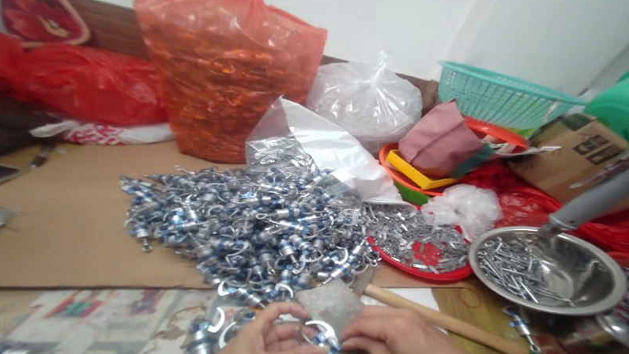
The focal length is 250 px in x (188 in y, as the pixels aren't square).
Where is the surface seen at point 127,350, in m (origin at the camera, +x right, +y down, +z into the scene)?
(-0.185, 0.233, 0.265)

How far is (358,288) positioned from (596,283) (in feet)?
1.34

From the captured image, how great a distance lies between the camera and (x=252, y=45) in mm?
472

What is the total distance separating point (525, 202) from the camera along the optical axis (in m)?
0.47

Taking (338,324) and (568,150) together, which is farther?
(568,150)

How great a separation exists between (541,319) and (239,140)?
2.352 ft

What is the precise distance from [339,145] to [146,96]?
423 millimetres

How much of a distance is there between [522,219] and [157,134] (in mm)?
846

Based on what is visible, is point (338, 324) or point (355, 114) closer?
point (338, 324)

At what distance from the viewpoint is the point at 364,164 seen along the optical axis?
540mm

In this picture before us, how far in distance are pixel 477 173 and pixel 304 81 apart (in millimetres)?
451

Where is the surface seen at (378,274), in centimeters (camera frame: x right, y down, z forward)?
(10.3, 21.0, 37.1)

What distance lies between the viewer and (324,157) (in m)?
0.52

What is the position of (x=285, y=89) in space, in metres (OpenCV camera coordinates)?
(-0.048, -0.215, 0.524)

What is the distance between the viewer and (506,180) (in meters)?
0.51

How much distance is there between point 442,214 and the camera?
0.48 metres

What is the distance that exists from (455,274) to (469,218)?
159 millimetres

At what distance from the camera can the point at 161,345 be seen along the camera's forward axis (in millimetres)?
269

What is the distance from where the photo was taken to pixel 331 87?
0.57 meters

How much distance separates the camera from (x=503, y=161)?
19.73 inches

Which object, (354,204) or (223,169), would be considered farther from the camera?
(223,169)
